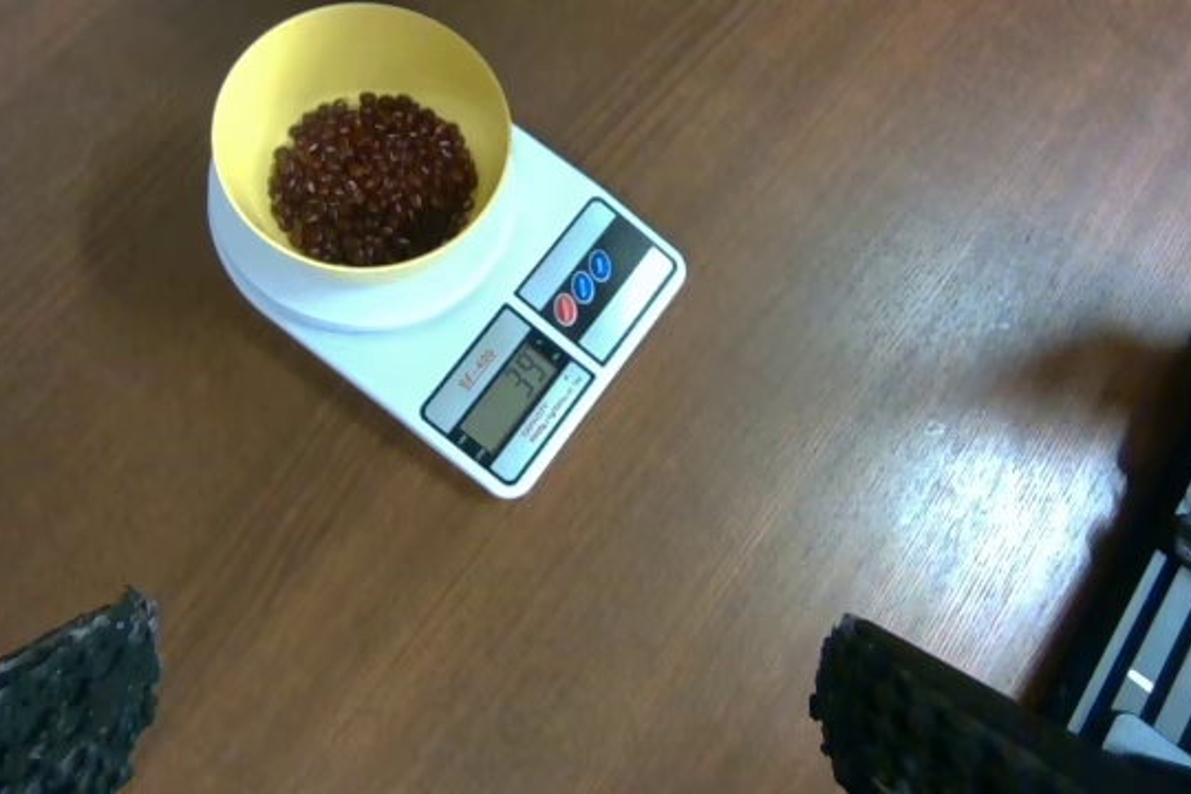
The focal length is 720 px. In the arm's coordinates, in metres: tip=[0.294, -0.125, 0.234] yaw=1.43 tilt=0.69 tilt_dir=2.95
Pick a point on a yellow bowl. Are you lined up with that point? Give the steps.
Yellow bowl: pixel (353, 47)
Spot straight below the gripper: (473, 593)
Offset right in the picture ≈ -0.056 m
Offset up in the picture ≈ 0.234 m
Picture right, in the arm's axes = (cos(yaw), sin(yaw)) = (cos(1.43), sin(1.43)) = (0.140, 0.990)
Picture up, in the arm's axes = (-sin(yaw), cos(yaw)) = (-0.990, 0.140)
Move = offset right × picture right + offset up × picture up = -0.056 × (0.140, 0.990) + 0.234 × (-0.990, 0.140) = (-0.240, -0.023) m
Target = tip + move = (0.294, -0.125) + (-0.240, -0.023) = (0.054, -0.148) m
Length of the move = √((-0.240)² + (-0.023)²) = 0.241 m
Lined up (within 0.02 m)? 0.241 ≥ 0.02, so no
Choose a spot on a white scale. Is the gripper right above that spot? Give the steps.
White scale: pixel (486, 345)
Spot straight below the gripper: (473, 593)
Offset right in the picture ≈ 0.004 m
Offset up in the picture ≈ 0.114 m
Picture right, in the arm's axes = (cos(yaw), sin(yaw)) = (cos(1.43), sin(1.43)) = (0.140, 0.990)
Picture up, in the arm's axes = (-sin(yaw), cos(yaw)) = (-0.990, 0.140)
Move = offset right × picture right + offset up × picture up = 0.004 × (0.140, 0.990) + 0.114 × (-0.990, 0.140) = (-0.112, 0.020) m
Target = tip + move = (0.294, -0.125) + (-0.112, 0.020) = (0.182, -0.105) m
Length of the move = √((-0.112)² + 0.020²) = 0.114 m
Lined up (within 0.02 m)? 0.114 ≥ 0.02, so no
